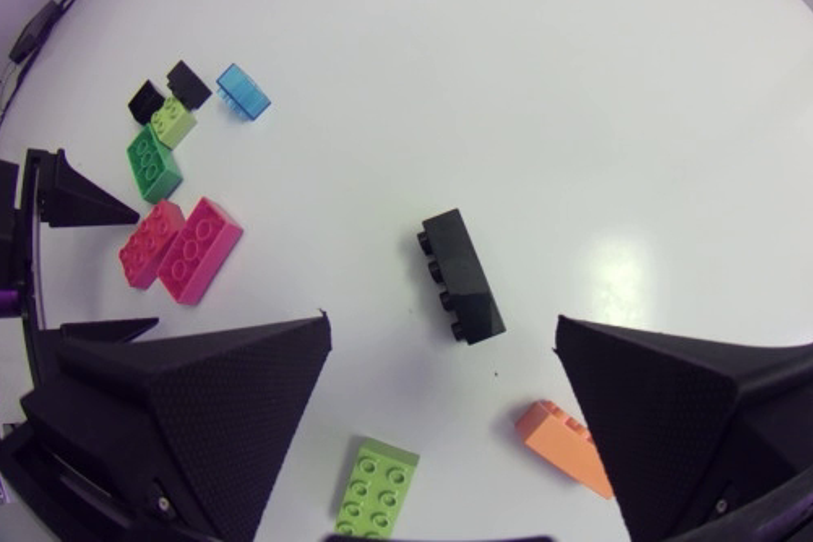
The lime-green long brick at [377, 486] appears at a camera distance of 158 millimetres.
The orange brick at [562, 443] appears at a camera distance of 149 millimetres.
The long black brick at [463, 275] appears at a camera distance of 171 millimetres.
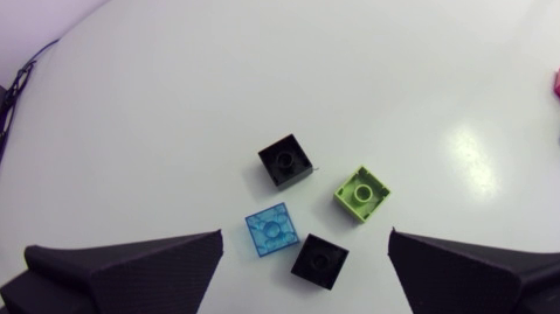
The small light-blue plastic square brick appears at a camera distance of 188 millimetres.
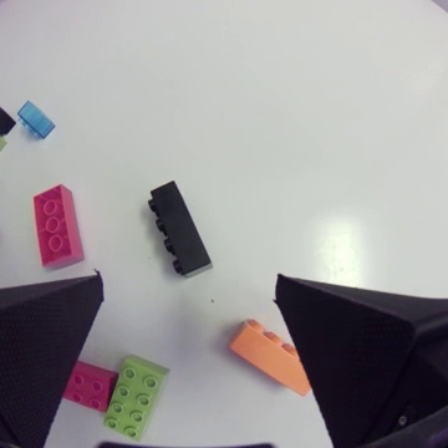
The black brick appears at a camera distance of 187 millimetres.
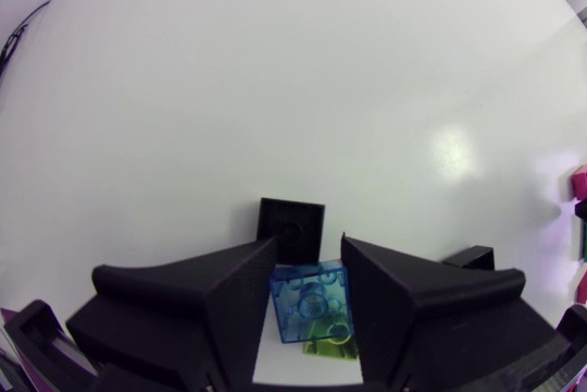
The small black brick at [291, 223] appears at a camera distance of 117 millimetres.
